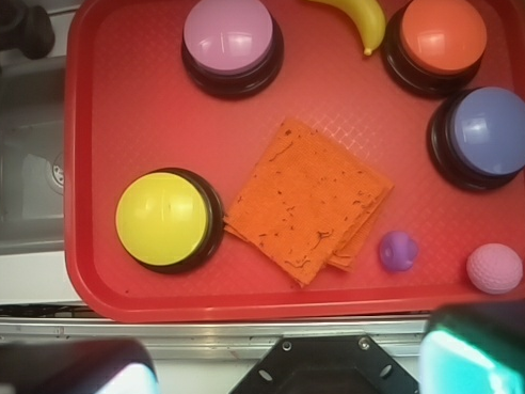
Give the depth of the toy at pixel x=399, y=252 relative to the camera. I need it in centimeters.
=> Depth: 26.9 cm.
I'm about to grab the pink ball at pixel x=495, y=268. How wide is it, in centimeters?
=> Somewhere near 4.0 cm.
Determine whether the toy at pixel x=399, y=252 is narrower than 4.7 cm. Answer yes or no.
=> yes
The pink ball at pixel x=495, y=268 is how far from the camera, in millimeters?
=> It's roughly 260 mm from the lens.
